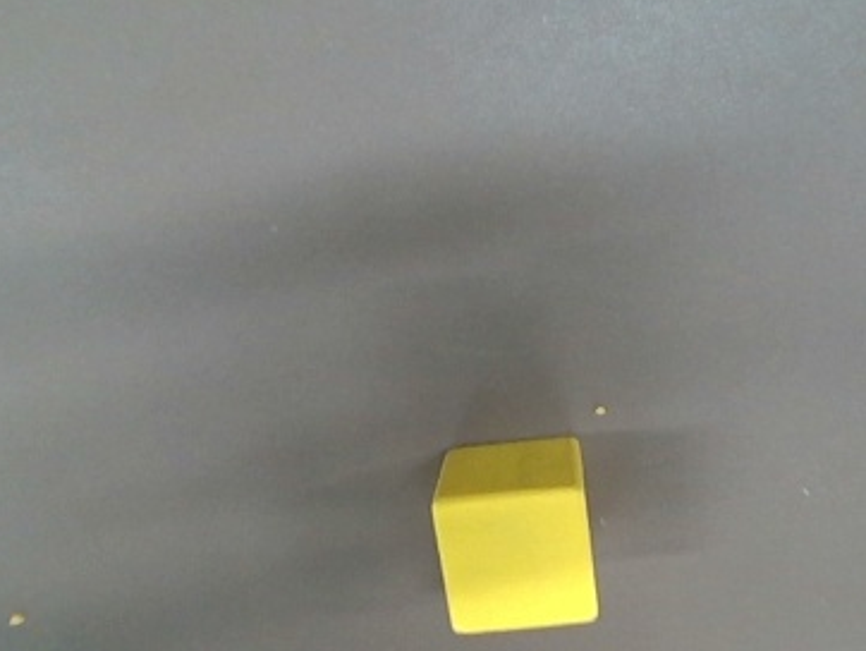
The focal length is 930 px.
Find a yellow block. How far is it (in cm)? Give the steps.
Position in the image: (513, 534)
Opposite edges: (503, 444), (523, 629)
Size in the image = √((523 - 503)² + (629 - 444)²) = 186 px
Physical size ≈ 6.6 cm
Depth = focal length · physical size / size in the image = 930 · 6.6 / 186 = 33.0 cm
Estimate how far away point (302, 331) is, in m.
0.333
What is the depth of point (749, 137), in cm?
30.7
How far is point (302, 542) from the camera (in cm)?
35.8
